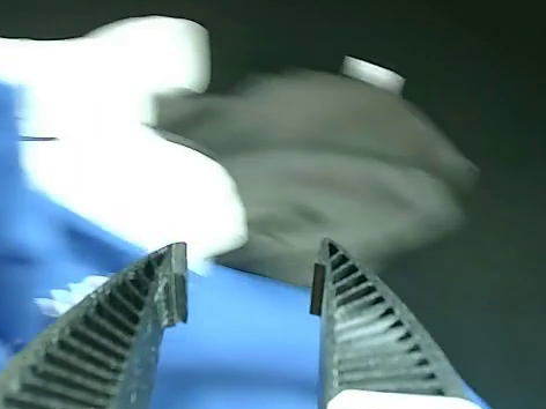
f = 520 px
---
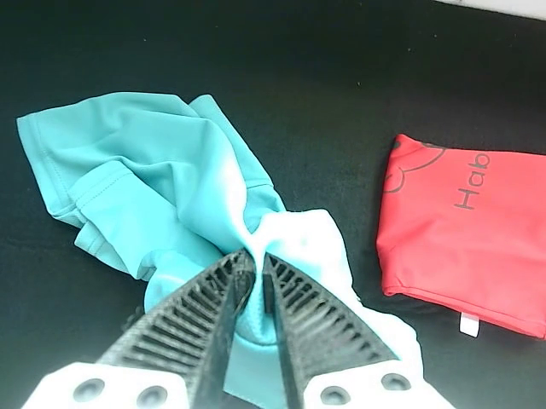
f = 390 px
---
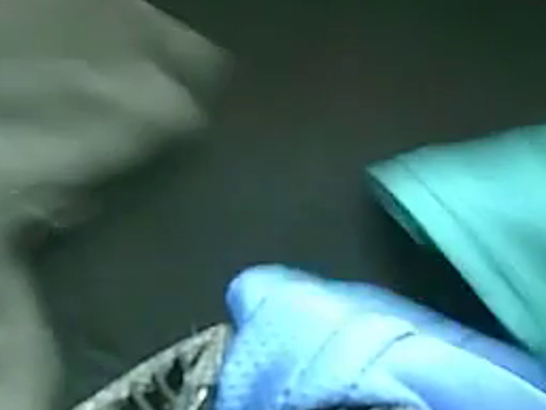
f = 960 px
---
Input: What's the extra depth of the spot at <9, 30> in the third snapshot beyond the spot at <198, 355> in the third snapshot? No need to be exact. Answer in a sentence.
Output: The depth gap between the spot at <198, 355> in the third snapshot and the farther spot at <9, 30> in the third snapshot is 242 mm.
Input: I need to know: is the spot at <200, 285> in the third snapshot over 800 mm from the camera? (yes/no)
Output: No.
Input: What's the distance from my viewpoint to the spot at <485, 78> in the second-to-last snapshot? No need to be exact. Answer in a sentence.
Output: The spot at <485, 78> in the second-to-last snapshot appears at a camera distance of 361 mm.
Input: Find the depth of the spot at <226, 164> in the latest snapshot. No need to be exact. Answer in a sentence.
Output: Seen from the camera, the spot at <226, 164> in the latest snapshot lies at a depth of 367 mm.
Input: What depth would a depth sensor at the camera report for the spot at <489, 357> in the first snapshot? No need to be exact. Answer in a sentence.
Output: The distance between the lens and the spot at <489, 357> in the first snapshot is 273 mm.
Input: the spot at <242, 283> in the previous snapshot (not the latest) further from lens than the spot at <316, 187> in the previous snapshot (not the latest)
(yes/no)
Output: No.
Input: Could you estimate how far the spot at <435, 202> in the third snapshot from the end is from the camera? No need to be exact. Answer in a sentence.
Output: From the lens, the spot at <435, 202> in the third snapshot from the end is about 281 mm away.
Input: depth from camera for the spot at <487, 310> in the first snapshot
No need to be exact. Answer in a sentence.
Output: The camera sees the spot at <487, 310> in the first snapshot at a depth of 277 mm.
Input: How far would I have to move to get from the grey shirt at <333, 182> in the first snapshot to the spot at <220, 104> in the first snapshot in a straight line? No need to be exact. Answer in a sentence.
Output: Between the grey shirt at <333, 182> in the first snapshot and the spot at <220, 104> in the first snapshot, the distance is 72 mm.
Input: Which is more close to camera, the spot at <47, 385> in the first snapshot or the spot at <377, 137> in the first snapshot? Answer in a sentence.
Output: Between the spot at <47, 385> in the first snapshot and the spot at <377, 137> in the first snapshot, the lens is nearest to the spot at <47, 385> in the first snapshot.
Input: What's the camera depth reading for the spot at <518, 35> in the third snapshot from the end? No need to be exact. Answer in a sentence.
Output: In camera coordinates, the spot at <518, 35> in the third snapshot from the end has a depth of 309 mm.
